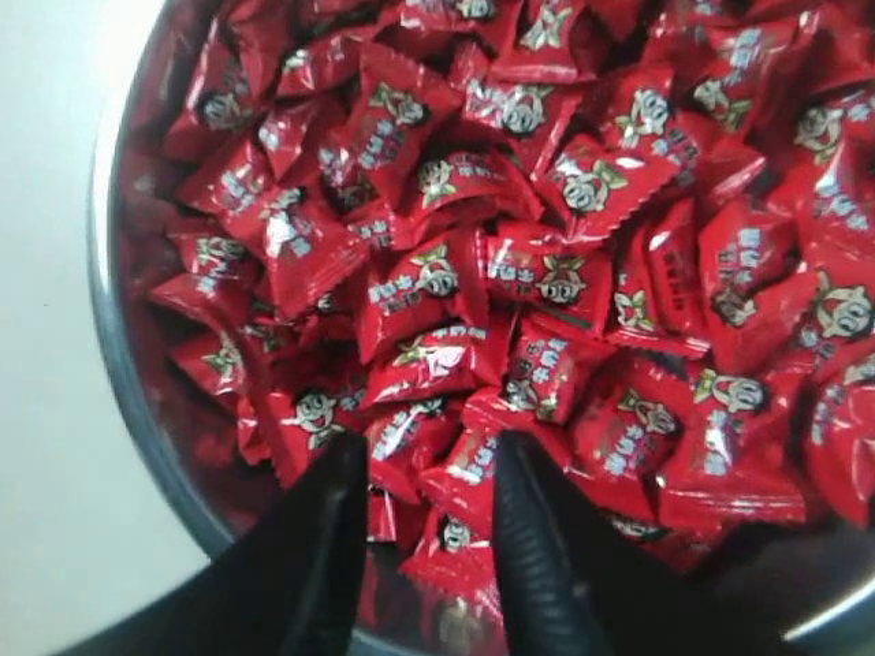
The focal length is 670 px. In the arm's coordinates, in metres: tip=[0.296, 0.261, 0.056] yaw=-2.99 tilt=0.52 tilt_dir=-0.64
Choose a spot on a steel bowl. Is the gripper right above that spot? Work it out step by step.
Steel bowl: at (807, 581)
Where the gripper would land: (502, 430)
Gap right in the picture: about 0.064 m
Gap up in the picture: about -0.024 m
Picture right, in the arm's axes = (cos(yaw), sin(yaw)) = (cos(-2.99), sin(-2.99)) = (-0.989, -0.151)
Picture up, in the arm's axes = (-sin(yaw), cos(yaw)) = (0.151, -0.989)
Move = gap right * picture right + gap up * picture up = 0.064 * (-0.989, -0.151) + (-0.024) * (0.151, -0.989) = (-0.067, 0.014) m
Target = tip + move = (0.296, 0.261) + (-0.067, 0.014) = (0.229, 0.275) m
Length of the move = sqrt((-0.067)^2 + 0.014^2) = 0.068 m
Lined up (within 0.02 m)? 0.068 >= 0.02, so no
